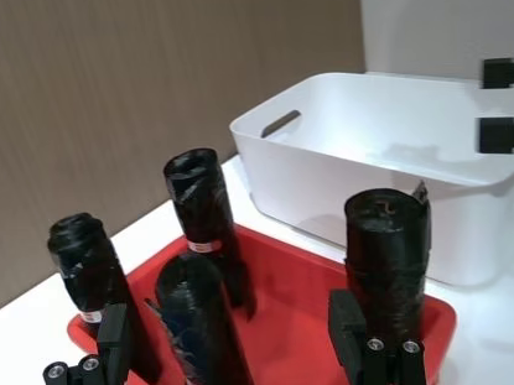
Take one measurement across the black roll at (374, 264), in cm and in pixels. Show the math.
Real span ≈ 4.5 cm
Endpoints: (346, 265), (426, 263)
Apparent span = sqrt((426 - 346)^2 + (265 - 263)^2) = 80 px
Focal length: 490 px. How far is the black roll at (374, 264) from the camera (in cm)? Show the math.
Distance from the camera = focal length * real span / apparent span = 490 * 4.5 / 80 = 27.6 cm
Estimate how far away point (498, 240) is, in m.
0.39
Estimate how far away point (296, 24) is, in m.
0.79
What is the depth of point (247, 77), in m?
0.73
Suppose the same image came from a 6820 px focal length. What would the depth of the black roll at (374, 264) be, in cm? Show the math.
Distance from the camera = focal length * real span / apparent span = 6820 * 4.5 / 80 = 383.6 cm
